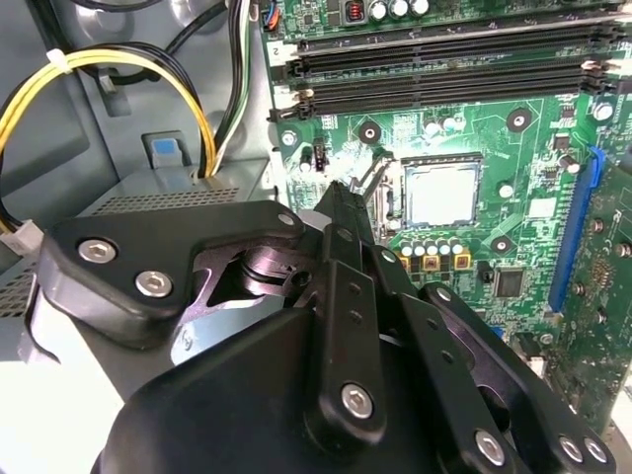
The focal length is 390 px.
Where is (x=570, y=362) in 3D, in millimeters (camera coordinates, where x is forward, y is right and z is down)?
(233, 154, 78)

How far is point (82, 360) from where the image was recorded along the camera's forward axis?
0.068 metres

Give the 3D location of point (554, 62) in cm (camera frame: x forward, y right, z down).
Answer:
(17.8, 11.0, -7.9)

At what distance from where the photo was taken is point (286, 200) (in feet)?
0.786

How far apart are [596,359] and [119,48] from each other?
0.874ft

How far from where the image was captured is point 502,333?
266mm

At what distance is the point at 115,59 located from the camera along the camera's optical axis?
0.472ft

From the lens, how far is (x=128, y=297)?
67mm

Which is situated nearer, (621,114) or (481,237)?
(621,114)

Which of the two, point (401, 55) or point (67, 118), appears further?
point (67, 118)

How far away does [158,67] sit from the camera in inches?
6.03

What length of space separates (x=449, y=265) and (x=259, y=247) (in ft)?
0.548

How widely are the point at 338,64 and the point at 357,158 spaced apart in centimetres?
5.1

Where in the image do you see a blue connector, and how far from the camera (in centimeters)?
(572,237), 21.8 centimeters

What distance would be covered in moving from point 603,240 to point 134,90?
0.259 m

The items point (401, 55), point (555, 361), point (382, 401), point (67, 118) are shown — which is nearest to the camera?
point (382, 401)

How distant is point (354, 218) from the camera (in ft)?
0.481

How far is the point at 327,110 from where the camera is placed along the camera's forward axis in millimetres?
200
